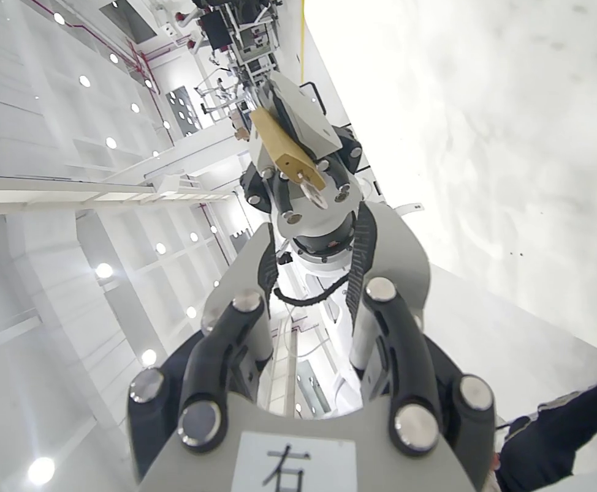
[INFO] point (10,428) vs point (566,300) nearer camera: point (566,300)
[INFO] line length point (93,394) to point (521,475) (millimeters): 3668
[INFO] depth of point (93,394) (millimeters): 3069
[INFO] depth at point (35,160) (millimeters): 3096
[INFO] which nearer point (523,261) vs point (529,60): point (529,60)
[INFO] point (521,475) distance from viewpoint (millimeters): 898
